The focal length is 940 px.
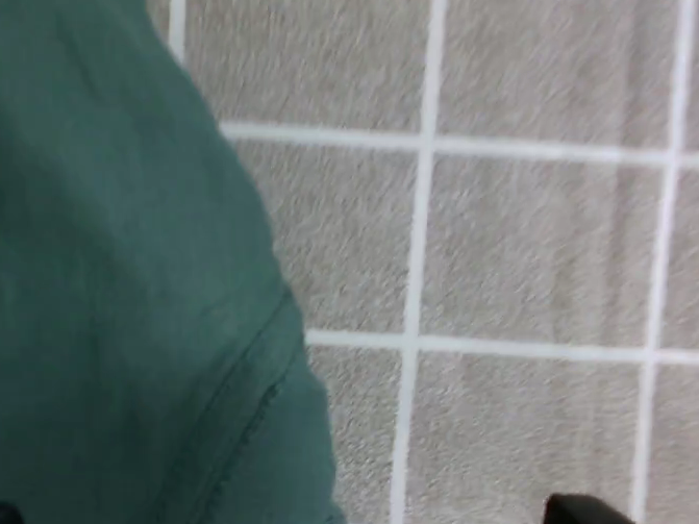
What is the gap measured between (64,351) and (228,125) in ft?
0.163

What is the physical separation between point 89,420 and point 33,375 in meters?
0.013

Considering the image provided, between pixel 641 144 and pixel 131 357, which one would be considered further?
pixel 641 144

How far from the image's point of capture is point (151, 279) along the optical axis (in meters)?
0.162

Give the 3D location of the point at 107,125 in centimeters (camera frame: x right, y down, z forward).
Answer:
(-4.2, -2.4, 16.2)

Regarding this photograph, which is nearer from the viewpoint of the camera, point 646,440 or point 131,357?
point 131,357

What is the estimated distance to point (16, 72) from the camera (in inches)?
6.20

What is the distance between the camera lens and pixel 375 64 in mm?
173

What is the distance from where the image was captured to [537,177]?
18.0 cm

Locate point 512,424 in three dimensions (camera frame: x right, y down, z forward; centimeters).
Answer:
(3.1, 3.1, 18.3)

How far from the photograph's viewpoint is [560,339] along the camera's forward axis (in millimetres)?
183

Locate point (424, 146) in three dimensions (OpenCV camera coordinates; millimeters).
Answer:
(13, -21, 176)

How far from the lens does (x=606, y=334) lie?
0.185m

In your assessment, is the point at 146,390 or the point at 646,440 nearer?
the point at 146,390

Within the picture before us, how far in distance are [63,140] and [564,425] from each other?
10.7 cm

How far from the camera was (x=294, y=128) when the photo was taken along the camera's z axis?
171 mm

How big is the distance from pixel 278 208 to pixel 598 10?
68mm

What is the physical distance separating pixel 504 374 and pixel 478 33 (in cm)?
6.3

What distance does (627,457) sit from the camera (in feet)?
0.615

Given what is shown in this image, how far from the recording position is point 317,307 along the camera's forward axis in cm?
17.4
